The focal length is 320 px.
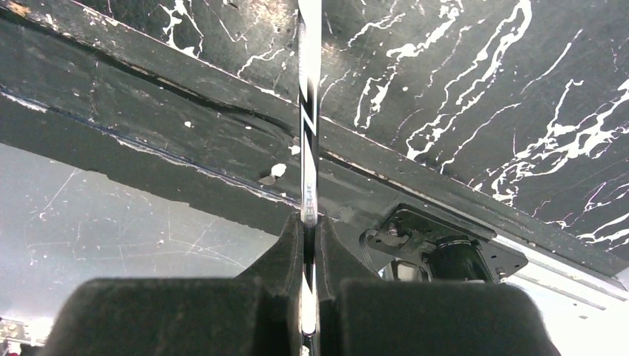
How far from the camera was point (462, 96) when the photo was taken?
10.22 inches

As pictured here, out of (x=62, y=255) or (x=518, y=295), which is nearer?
(x=518, y=295)

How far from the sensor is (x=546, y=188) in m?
0.323

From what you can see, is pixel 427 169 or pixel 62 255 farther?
pixel 62 255

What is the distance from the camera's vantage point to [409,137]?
0.285m

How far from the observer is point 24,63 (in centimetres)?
24.7

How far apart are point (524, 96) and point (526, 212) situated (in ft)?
0.478

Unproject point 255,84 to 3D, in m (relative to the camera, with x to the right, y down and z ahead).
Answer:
(-0.047, -0.077, 0.253)

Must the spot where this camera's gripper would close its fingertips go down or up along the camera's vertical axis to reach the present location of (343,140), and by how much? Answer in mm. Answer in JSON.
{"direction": "up", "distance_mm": 57}

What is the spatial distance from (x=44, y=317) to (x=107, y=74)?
46.8 cm

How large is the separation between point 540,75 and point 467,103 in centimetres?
5.6

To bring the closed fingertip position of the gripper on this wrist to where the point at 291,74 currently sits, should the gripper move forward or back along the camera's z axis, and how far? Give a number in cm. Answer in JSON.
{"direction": "forward", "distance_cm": 9.9}

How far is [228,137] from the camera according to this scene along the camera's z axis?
0.948ft

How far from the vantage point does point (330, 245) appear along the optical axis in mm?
104

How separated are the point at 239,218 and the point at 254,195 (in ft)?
0.127

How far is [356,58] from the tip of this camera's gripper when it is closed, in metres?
0.149

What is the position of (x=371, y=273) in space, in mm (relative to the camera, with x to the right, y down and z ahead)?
(15, 24, 83)

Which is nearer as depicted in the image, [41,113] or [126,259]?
[41,113]

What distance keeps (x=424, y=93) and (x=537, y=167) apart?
0.146 m

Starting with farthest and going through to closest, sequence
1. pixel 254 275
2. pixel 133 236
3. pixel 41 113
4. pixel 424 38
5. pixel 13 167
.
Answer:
pixel 133 236 → pixel 13 167 → pixel 41 113 → pixel 424 38 → pixel 254 275

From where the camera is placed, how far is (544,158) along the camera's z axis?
0.981 feet

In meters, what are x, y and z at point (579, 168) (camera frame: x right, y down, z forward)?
(0.256, -0.012, 0.307)

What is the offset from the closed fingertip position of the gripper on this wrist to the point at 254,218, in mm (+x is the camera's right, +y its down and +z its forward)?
(-65, 20, 200)

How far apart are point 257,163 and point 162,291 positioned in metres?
0.278

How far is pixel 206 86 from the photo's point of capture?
0.259m

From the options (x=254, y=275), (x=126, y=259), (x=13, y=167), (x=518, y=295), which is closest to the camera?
(x=518, y=295)

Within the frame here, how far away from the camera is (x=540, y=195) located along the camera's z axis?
329mm
